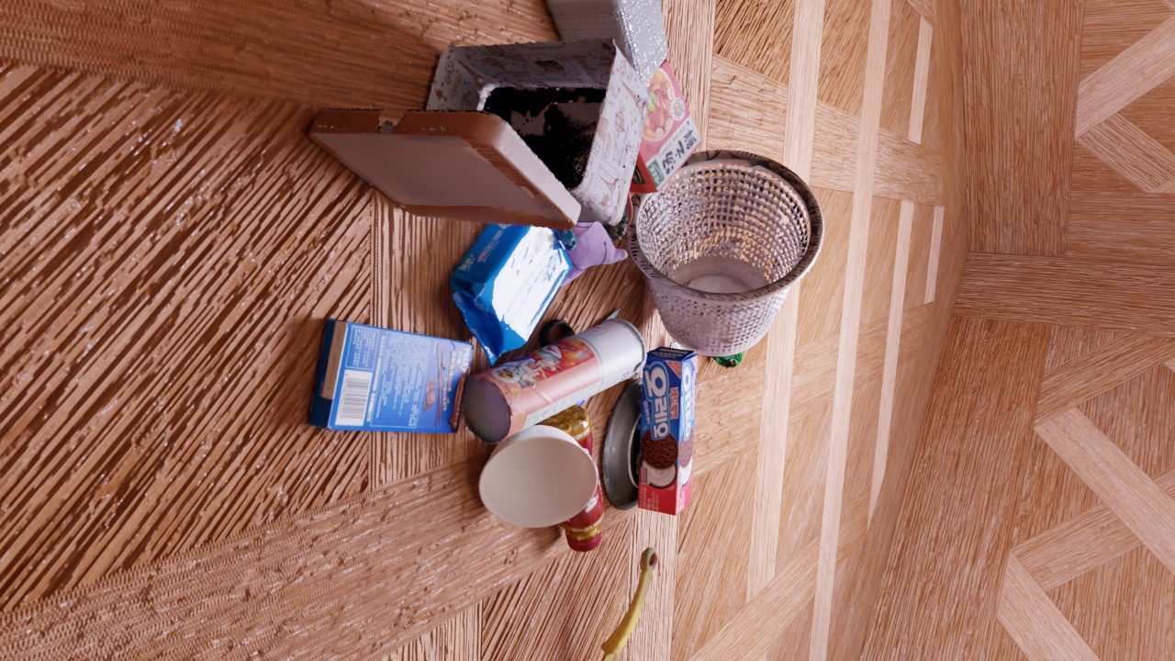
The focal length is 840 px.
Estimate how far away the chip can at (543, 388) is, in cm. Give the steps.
Opposite edges: (465, 419), (641, 335)
Physical span across the line of sight ≈ 19.9 cm
Span in pixels = √((641 − 465)² + (419 − 335)²) = 195 px
Depth = focal length × physical span ÷ span in pixels = 840 × 19.9 ÷ 195 = 85.7 cm
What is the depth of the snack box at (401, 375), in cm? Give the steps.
Opposite edges: (317, 371), (462, 396)
Physical span across the line of sight ≈ 12.4 cm
Span in pixels = √((462 − 317)² + (396 − 371)²) = 147 px
Depth = focal length × physical span ÷ span in pixels = 840 × 12.4 ÷ 147 = 70.9 cm
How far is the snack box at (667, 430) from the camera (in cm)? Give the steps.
Opposite edges: (670, 348), (662, 512)
Physical span across the line of sight ≈ 21.1 cm
Span in pixels = √((670 − 662)² + (512 − 348)²) = 164 px
Depth = focal length × physical span ÷ span in pixels = 840 × 21.1 ÷ 164 = 108.1 cm
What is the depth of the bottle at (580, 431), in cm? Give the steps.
Opposite edges: (561, 411), (592, 549)
Physical span across the line of sight ≈ 15.9 cm
Span in pixels = √((592 − 561)² + (549 − 411)²) = 141 px
Depth = focal length × physical span ÷ span in pixels = 840 × 15.9 ÷ 141 = 94.7 cm
